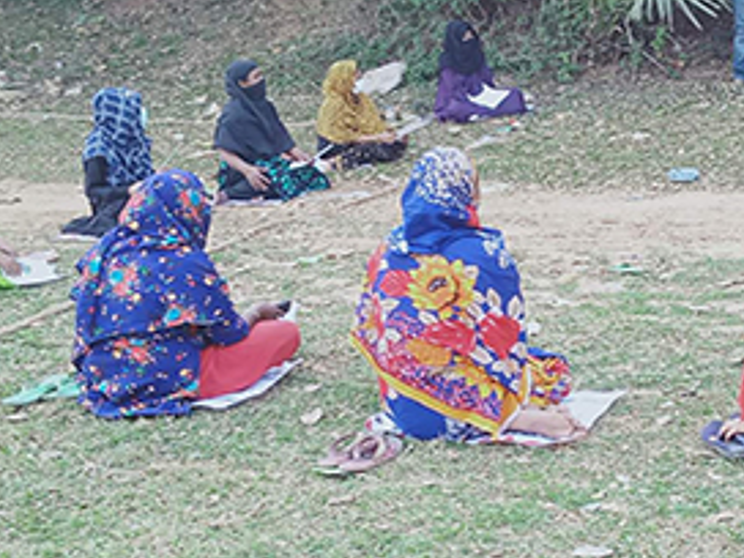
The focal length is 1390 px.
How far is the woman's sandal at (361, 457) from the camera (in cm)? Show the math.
Edge pixels: (317, 472), (401, 436)
Real span ~ 34.8 cm
Apparent span = sqrt((401 - 317)**2 + (472 - 436)**2) = 91 px
Distance = focal length * real span / apparent span = 1390 * 34.8 / 91 = 531.6 cm
